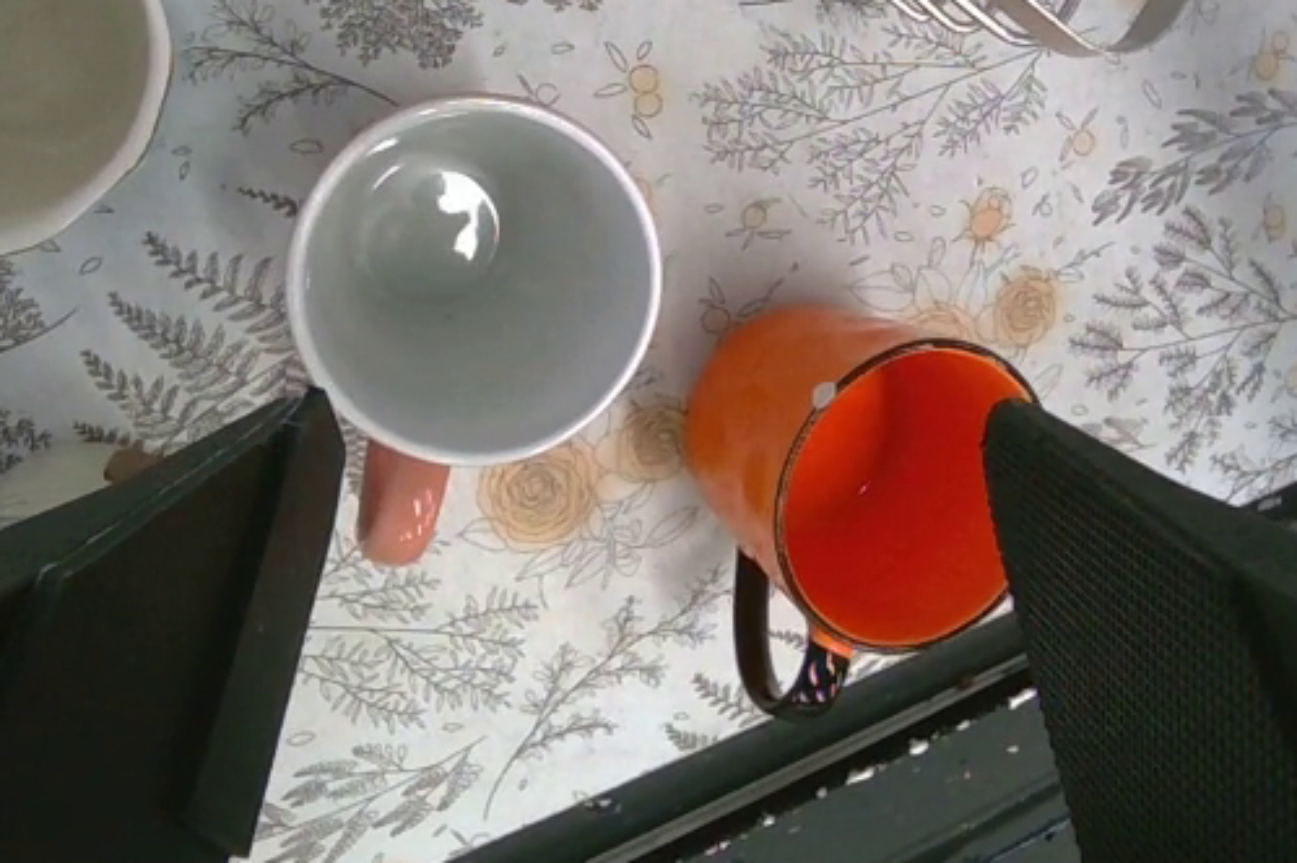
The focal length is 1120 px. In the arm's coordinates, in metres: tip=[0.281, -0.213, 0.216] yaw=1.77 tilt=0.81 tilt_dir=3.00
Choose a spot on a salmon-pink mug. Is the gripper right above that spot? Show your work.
Salmon-pink mug: at (476, 282)
Spot straight below the gripper: (440, 253)
Error right in the image ≈ 0.011 m
Error up in the image ≈ -0.008 m
Image right, in the arm's axes = (cos(yaw), sin(yaw)) = (cos(1.77), sin(1.77)) = (-0.198, 0.980)
Image up, in the arm's axes = (-sin(yaw), cos(yaw)) = (-0.980, -0.198)
Move = error right × image right + error up × image up = 0.011 × (-0.198, 0.980) + (-0.008) × (-0.980, -0.198) = (0.006, 0.012) m
New position = tip + move = (0.281, -0.213) + (0.006, 0.012) = (0.287, -0.201) m
Length of the move = √(0.006² + 0.012²) = 0.013 m
Lined up (within 0.02 m)? 0.013 < 0.02, so yes
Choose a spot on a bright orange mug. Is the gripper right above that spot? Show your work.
Bright orange mug: at (874, 479)
Spot straight below the gripper: (440, 253)
Error right in the image ≈ 0.142 m
Error up in the image ≈ -0.081 m
Image right, in the arm's axes = (cos(yaw), sin(yaw)) = (cos(1.77), sin(1.77)) = (-0.198, 0.980)
Image up, in the arm's axes = (-sin(yaw), cos(yaw)) = (-0.980, -0.198)
Move = error right × image right + error up × image up = 0.142 × (-0.198, 0.980) + (-0.081) × (-0.980, -0.198) = (0.051, 0.155) m
New position = tip + move = (0.281, -0.213) + (0.051, 0.155) = (0.332, -0.058) m
Length of the move = √(0.051² + 0.155²) = 0.163 m
Lined up (within 0.02 m)? 0.163 ≥ 0.02, so no
